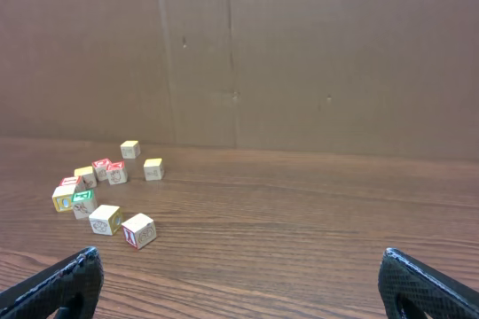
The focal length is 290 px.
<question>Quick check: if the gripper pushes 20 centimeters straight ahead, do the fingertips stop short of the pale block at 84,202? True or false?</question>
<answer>True.</answer>
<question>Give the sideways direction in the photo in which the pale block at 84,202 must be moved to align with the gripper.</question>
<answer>Right.</answer>
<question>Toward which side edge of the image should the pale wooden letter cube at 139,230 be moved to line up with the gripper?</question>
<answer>Right.</answer>
